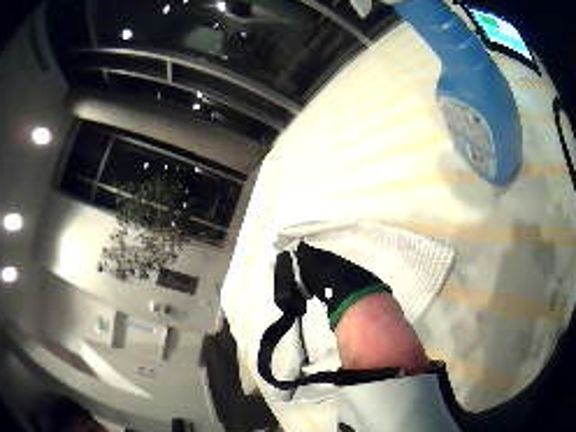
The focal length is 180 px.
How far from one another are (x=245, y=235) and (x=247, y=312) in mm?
420

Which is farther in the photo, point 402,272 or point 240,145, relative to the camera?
point 240,145

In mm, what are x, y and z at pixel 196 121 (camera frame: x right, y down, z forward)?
(-1156, -1226, 1983)

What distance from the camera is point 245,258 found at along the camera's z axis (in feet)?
2.37

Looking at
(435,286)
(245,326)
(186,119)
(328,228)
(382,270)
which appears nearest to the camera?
(435,286)

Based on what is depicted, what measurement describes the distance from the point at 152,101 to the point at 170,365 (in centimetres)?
430.4

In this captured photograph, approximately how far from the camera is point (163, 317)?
91.28 inches

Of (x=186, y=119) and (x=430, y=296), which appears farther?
(x=186, y=119)

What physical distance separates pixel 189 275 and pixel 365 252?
122.69 inches

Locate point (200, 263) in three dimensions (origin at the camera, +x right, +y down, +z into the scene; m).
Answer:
(-1.459, 0.796, 2.756)

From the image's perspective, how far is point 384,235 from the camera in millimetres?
204

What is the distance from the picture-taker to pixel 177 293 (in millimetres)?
2495

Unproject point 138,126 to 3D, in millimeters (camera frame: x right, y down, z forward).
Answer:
(-1928, -1205, 1730)

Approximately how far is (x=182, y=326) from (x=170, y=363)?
0.89 m

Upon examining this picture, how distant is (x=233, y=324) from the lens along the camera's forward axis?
58.1 cm

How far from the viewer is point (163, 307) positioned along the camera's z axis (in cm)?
232.3

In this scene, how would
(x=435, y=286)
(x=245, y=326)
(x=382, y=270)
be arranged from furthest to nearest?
1. (x=245, y=326)
2. (x=382, y=270)
3. (x=435, y=286)

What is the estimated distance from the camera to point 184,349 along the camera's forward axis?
2.42 metres

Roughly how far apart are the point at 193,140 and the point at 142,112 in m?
0.80

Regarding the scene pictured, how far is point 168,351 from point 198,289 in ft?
4.64

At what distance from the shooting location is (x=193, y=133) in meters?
1.99

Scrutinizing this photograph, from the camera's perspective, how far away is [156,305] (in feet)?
7.45

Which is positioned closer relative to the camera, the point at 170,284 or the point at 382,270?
the point at 382,270
